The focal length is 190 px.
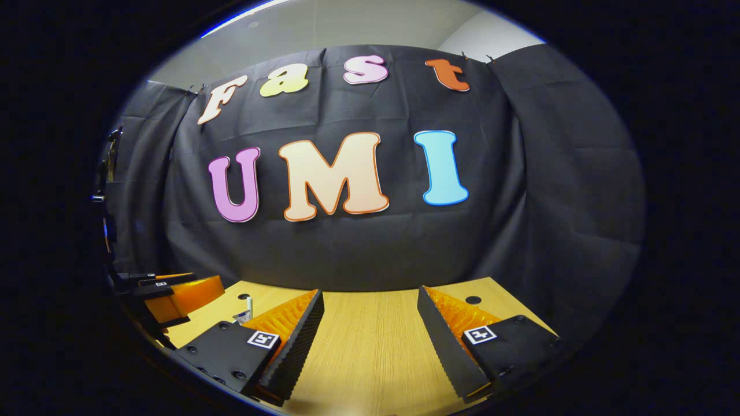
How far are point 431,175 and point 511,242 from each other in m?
0.476

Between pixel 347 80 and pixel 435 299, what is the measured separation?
0.866 metres

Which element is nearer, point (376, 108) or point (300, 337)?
point (300, 337)

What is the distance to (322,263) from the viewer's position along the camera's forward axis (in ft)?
2.153

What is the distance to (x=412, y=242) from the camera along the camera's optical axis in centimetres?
62.9

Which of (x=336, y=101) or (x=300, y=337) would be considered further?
(x=336, y=101)

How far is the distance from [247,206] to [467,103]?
3.352 ft

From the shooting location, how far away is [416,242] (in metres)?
0.628

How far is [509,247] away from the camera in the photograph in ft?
1.989

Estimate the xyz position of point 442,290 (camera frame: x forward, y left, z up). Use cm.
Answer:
(59.5, -26.6, -33.1)

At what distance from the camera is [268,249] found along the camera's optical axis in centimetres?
63.1

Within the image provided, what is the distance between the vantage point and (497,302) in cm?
43.5

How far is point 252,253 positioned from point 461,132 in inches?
39.15

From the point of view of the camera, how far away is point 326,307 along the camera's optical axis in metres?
0.568

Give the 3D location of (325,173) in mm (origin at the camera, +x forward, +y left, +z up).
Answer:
(621, 161, 157)

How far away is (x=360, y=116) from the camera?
613 millimetres

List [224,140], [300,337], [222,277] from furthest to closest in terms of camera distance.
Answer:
[222,277], [224,140], [300,337]
